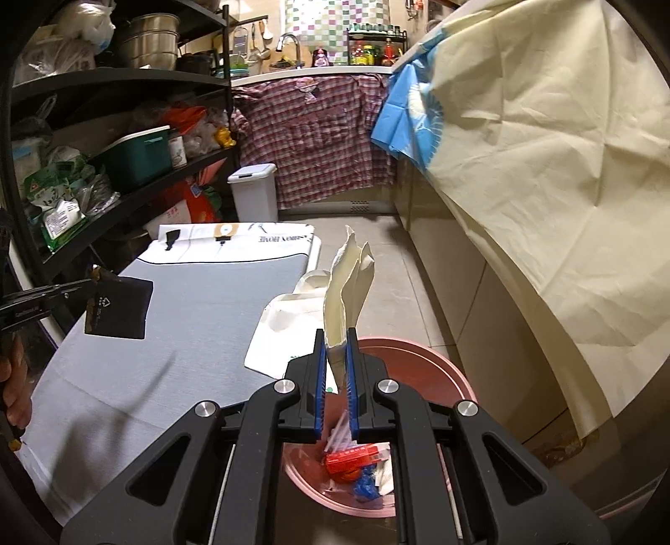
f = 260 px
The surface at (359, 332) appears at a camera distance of 0.75 m.
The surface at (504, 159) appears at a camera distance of 0.25 m.
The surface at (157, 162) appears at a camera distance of 0.62 m.
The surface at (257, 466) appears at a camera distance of 0.05 m.
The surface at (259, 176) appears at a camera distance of 1.03 m.
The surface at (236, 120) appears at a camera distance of 1.03 m.
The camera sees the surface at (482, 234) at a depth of 0.31 m.
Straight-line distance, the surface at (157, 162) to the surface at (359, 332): 0.84 m.
